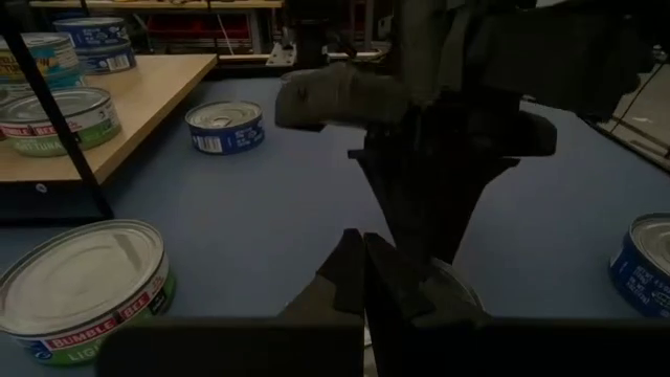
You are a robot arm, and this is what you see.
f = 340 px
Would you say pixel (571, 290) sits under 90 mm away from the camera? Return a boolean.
False
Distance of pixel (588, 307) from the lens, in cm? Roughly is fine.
Roughly 21 cm.
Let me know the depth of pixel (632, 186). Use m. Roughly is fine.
0.32 m.
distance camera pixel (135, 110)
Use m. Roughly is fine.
It's roughly 0.37 m from the lens.
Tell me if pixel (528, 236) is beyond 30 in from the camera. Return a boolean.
False
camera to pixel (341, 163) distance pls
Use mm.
It's 355 mm away.
